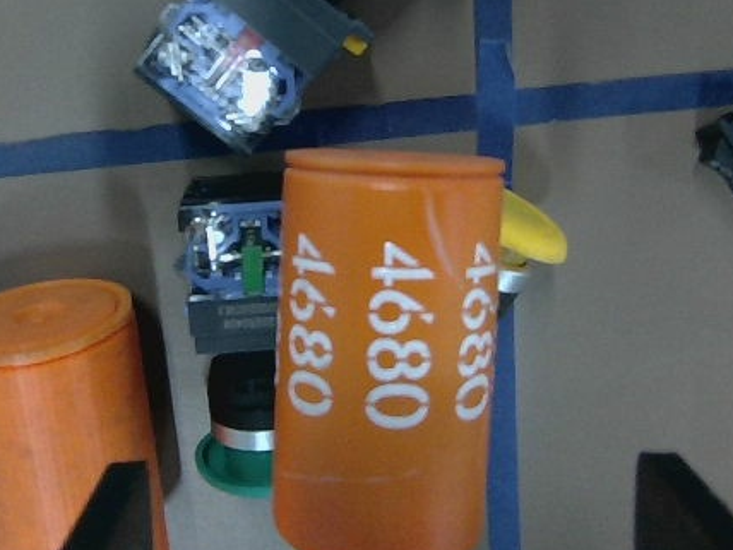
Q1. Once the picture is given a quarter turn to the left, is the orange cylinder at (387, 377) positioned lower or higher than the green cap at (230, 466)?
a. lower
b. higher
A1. b

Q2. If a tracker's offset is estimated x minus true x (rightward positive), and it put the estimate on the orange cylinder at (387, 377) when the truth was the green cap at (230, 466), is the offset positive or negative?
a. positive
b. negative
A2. a

